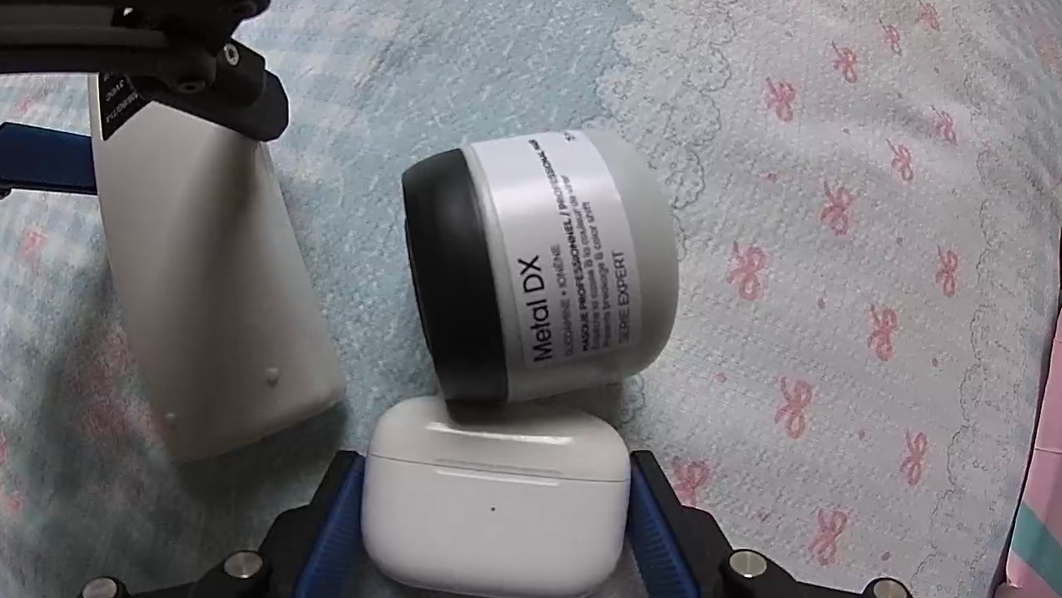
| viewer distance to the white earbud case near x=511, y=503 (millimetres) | 100 |
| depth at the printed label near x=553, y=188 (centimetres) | 8.5 |
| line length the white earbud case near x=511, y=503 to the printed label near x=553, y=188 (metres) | 0.061 |
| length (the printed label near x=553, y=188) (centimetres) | 4.2 |
